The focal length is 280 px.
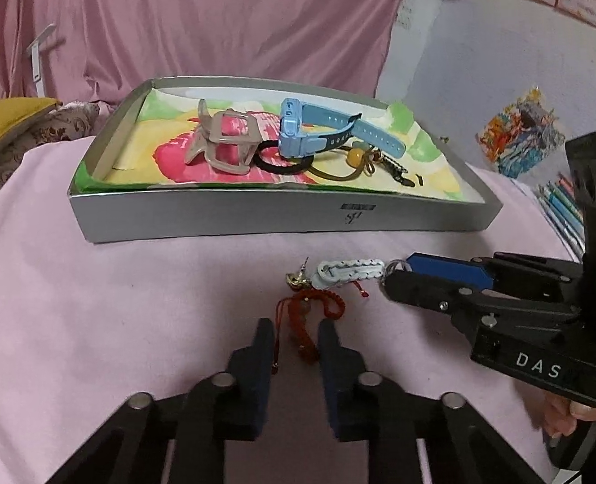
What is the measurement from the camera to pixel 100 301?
0.365ft

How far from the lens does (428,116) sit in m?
1.12

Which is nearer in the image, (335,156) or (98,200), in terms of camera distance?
(98,200)

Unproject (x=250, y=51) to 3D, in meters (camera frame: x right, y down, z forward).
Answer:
(-0.188, -0.782, 0.922)

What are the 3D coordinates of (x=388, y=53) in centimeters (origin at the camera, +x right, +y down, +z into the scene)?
(42.5, -89.9, 103.6)

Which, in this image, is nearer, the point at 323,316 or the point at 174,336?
the point at 174,336

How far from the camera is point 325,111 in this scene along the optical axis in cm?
22.8

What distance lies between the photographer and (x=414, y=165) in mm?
293

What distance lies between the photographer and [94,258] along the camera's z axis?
12.6 cm

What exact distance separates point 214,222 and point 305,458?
124mm

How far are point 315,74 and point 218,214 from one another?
116.5 centimetres

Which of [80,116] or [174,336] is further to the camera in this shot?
[80,116]

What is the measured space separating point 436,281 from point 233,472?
12.7cm

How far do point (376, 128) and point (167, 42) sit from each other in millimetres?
1075

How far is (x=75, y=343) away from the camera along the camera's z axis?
93 mm

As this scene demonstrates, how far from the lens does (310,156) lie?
0.22 meters

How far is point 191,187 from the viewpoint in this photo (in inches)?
4.83

